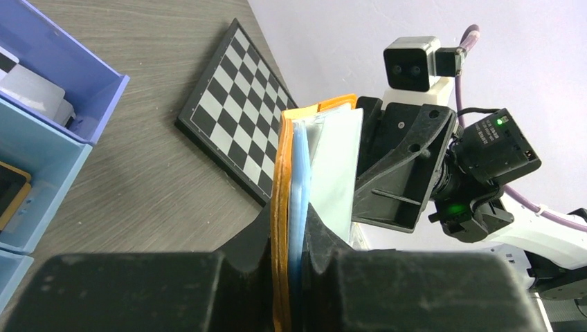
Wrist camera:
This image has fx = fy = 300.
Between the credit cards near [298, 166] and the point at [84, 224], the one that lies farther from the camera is the point at [84, 224].
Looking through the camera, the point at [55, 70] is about 23.7 centimetres away.
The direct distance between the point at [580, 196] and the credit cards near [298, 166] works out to 86.9 centimetres.
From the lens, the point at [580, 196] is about 67.4 centimetres away.
